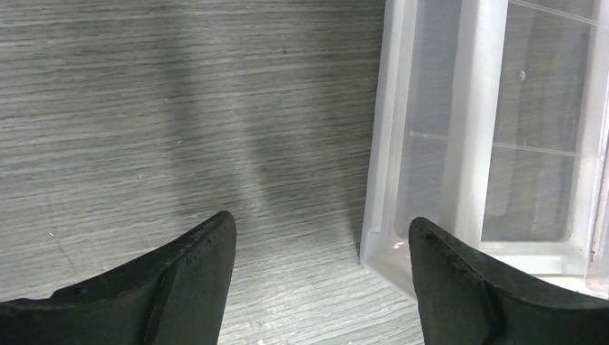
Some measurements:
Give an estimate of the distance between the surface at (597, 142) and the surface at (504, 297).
approximately 236 millimetres
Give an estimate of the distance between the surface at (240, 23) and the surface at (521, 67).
approximately 166 millimetres
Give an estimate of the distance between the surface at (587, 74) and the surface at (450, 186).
approximately 182 millimetres
